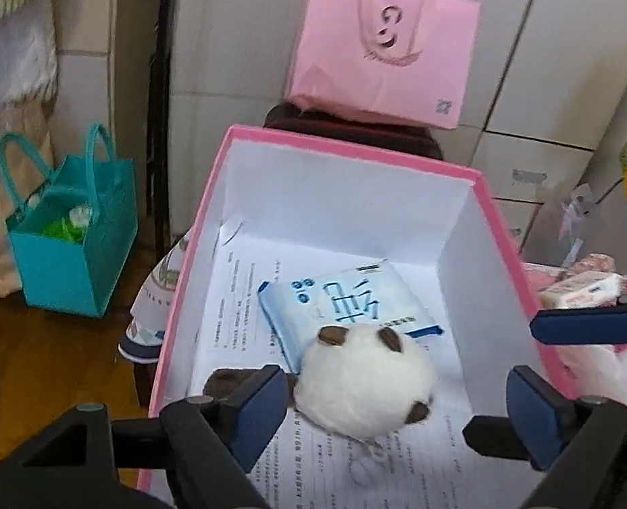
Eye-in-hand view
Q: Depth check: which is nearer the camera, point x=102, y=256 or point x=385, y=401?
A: point x=385, y=401
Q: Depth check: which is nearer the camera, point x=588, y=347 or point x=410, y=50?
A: point x=588, y=347
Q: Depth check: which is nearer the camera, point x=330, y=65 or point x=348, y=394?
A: point x=348, y=394
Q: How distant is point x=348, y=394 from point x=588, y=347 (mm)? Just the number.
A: 208
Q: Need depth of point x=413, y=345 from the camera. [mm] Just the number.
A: 294
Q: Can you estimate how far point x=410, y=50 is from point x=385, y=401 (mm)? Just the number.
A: 742
